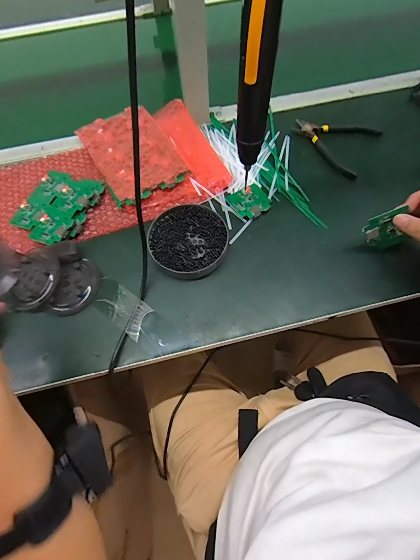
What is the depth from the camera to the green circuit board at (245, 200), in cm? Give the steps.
Edge pixels: (234, 211), (264, 193)
True size across the line of sight ≈ 5.5 cm
Size in the image = sqrt((264 - 234)^2 + (211 - 193)^2) = 35 px
Focal length ≈ 280 px
Depth = focal length * true size / size in the image = 280 * 5.5 / 35 = 44.0 cm
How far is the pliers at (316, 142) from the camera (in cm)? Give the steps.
Edge pixels: (292, 129), (382, 134)
True size across the line of sight ≈ 15.9 cm
Size in the image = sqrt((382 - 292)^2 + (134 - 129)^2) = 90 px
Depth = focal length * true size / size in the image = 280 * 15.9 / 90 = 49.5 cm
